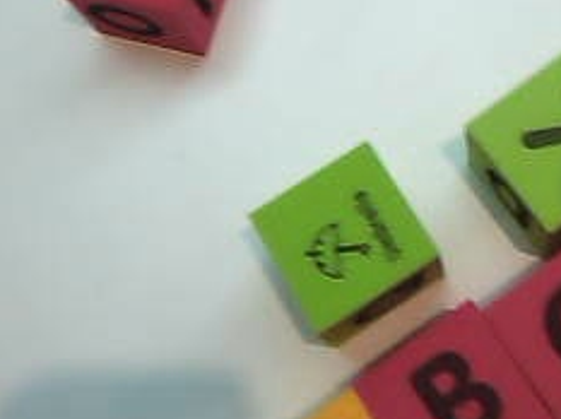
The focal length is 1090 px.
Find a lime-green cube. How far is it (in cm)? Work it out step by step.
Pixel: (345, 237)
Opposite edges: (305, 178), (386, 307)
Apparent size = √((386 − 305)² + (307 − 178)²) = 152 px
Actual size ≈ 5.5 cm
Depth = focal length × actual size / apparent size = 1090 × 5.5 / 152 = 39.4 cm
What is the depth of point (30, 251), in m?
0.45
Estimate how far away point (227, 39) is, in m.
0.47
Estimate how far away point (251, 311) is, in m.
0.43
